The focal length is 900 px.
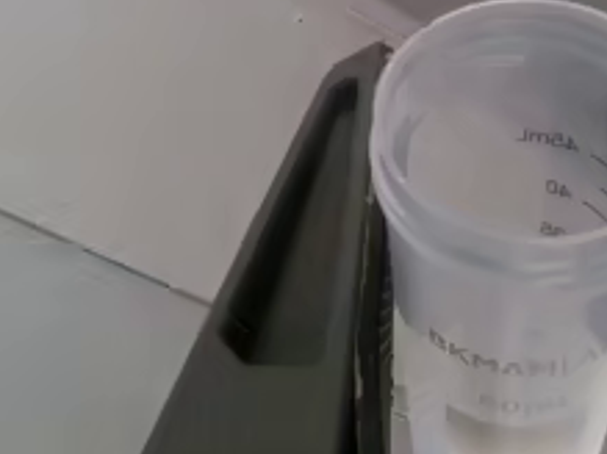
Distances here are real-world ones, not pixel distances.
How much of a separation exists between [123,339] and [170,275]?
0.085 m

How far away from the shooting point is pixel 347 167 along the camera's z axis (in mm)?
103

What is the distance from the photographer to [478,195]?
0.368 ft

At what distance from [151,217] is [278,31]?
0.269 meters

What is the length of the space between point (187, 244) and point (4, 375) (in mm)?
228

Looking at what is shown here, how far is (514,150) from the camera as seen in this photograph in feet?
0.357

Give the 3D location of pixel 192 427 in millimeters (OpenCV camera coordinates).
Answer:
(-9, 16, 77)

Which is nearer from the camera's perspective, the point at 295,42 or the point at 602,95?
the point at 602,95

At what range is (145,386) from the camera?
3.440ft

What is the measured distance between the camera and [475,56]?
0.102m

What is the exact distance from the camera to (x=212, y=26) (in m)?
0.851

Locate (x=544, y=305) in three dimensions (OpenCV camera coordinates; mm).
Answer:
(25, 8, 92)

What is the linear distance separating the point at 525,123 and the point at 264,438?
0.053m

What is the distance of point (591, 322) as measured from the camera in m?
0.095

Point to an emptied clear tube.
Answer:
(528,217)

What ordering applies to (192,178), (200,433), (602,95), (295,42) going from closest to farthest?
(200,433) → (602,95) → (295,42) → (192,178)

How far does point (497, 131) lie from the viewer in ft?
0.352

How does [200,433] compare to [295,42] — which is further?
[295,42]
